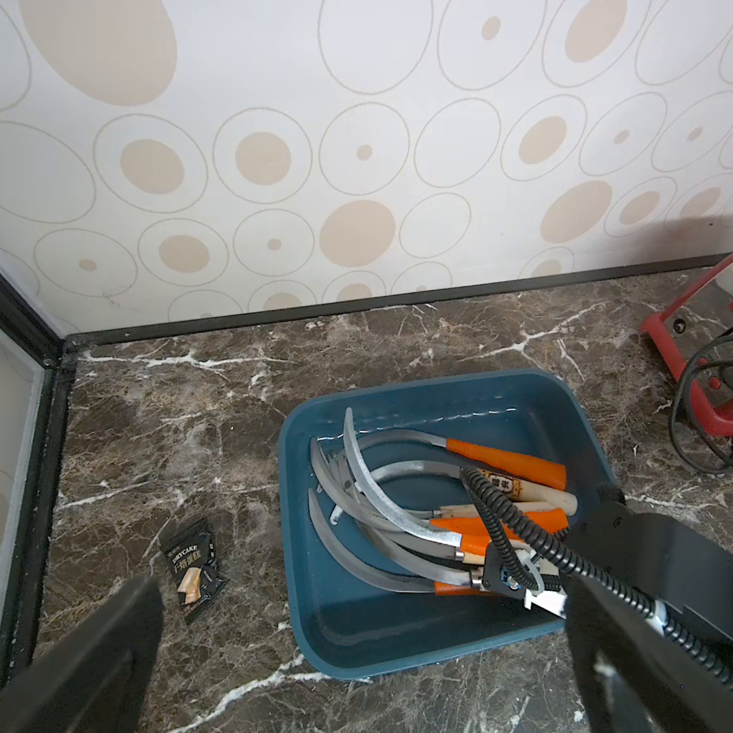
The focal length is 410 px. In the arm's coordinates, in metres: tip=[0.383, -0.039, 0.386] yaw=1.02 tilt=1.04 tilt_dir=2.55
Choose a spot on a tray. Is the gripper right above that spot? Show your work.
Tray: pixel (353, 625)
Going straight down, the gripper lands at: (338, 633)
Error right in the picture ≈ 0.015 m
Error up in the picture ≈ 0.006 m
Picture right, in the arm's axes = (cos(yaw), sin(yaw)) = (cos(1.02), sin(1.02)) = (0.523, 0.852)
Picture up, in the arm's axes = (-sin(yaw), cos(yaw)) = (-0.852, 0.523)
Move = error right × picture right + error up × picture up = 0.015 × (0.523, 0.852) + 0.006 × (-0.852, 0.523) = (0.003, 0.016) m
Goal = tip + move = (0.383, -0.039) + (0.003, 0.016) = (0.386, -0.023) m
Length of the move = √(0.003² + 0.016²) = 0.016 m
Lined up (within 0.02 m)? 0.016 < 0.02, so yes
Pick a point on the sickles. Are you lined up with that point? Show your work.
Sickles: pixel (501, 457)
Going straight down, the gripper lands at: (338, 633)
Error right in the picture ≈ 0.192 m
Error up in the picture ≈ 0.169 m
Picture right, in the arm's axes = (cos(yaw), sin(yaw)) = (cos(1.02), sin(1.02)) = (0.523, 0.852)
Picture up, in the arm's axes = (-sin(yaw), cos(yaw)) = (-0.852, 0.523)
Move = error right × picture right + error up × picture up = 0.192 × (0.523, 0.852) + 0.169 × (-0.852, 0.523) = (-0.044, 0.252) m
Goal = tip + move = (0.383, -0.039) + (-0.044, 0.252) = (0.339, 0.213) m
Length of the move = √((-0.044)² + 0.252²) = 0.256 m
Lined up (within 0.02 m)? 0.256 ≥ 0.02, so no
